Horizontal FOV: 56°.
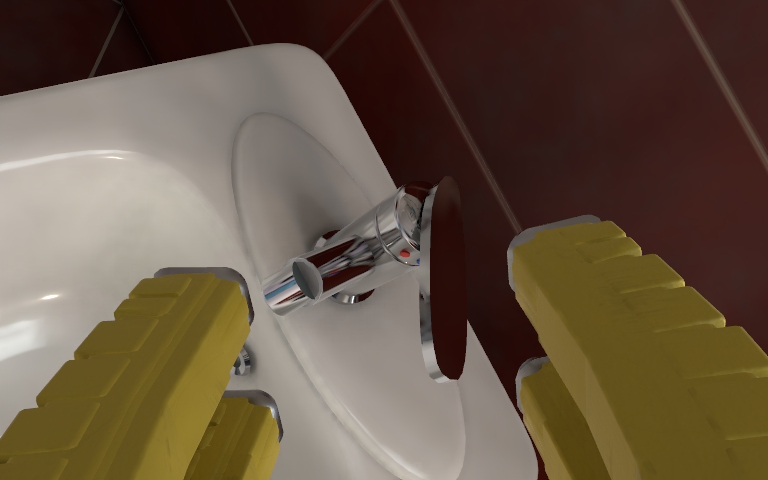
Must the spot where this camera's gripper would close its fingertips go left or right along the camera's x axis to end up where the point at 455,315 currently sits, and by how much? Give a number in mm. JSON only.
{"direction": "right", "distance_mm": 35}

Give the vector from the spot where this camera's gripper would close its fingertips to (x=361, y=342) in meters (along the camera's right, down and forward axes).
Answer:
(-0.016, 0.045, 0.331)

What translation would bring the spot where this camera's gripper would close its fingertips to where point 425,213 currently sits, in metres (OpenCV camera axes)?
(0.022, -0.037, 0.250)

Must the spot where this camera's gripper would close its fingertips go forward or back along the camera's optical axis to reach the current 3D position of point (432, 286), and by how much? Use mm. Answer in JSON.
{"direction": "forward", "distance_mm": 214}

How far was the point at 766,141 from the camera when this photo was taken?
0.438m

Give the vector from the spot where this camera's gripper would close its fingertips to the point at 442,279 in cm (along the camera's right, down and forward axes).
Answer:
(2.9, -0.3, 21.9)

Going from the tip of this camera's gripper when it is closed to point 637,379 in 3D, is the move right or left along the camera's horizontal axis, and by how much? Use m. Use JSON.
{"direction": "right", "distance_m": 0.032}

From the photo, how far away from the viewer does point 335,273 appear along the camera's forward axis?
385 mm

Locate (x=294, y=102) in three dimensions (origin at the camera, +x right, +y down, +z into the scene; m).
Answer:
(-0.065, -0.099, 0.520)

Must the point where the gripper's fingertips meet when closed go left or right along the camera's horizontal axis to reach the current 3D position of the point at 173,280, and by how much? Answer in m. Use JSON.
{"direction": "left", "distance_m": 0.041}

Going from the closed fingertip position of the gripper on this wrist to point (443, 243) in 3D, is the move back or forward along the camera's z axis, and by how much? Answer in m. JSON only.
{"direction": "forward", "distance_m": 0.233}

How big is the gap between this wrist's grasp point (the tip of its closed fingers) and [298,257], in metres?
0.237

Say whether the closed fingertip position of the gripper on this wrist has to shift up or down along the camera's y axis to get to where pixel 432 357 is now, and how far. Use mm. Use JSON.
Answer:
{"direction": "down", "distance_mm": 32}

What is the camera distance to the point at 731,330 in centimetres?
9.8

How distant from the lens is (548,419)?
0.439 ft

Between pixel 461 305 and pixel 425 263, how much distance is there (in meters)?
0.028

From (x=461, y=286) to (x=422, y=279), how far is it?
2.1 centimetres

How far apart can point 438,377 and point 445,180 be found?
12.0 cm

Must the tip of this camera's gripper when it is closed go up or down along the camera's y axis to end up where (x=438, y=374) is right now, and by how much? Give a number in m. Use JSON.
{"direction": "down", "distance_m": 0.040}

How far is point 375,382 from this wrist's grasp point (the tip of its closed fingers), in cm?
33.5
